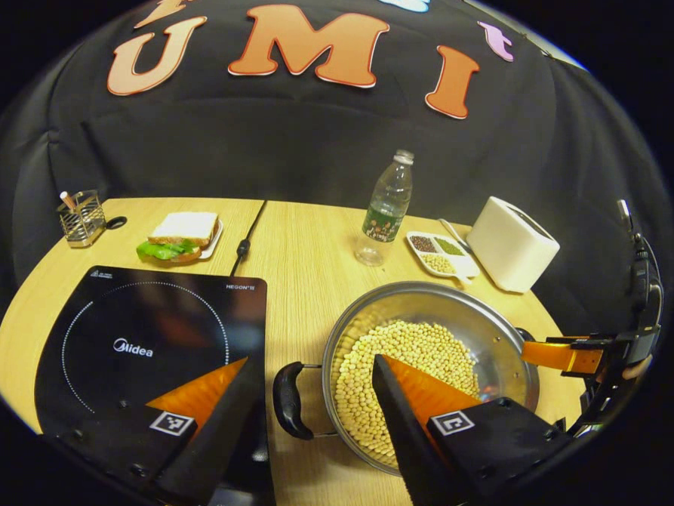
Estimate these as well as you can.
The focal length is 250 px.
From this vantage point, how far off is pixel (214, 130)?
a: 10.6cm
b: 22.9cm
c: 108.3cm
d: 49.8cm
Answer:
d
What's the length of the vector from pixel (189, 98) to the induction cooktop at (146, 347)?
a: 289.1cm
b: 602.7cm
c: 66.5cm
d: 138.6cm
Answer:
c
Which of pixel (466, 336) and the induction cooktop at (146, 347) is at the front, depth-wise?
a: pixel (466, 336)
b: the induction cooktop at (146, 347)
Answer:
b
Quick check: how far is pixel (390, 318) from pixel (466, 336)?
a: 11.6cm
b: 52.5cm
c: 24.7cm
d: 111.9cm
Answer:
a
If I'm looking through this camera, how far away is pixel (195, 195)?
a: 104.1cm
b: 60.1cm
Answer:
b
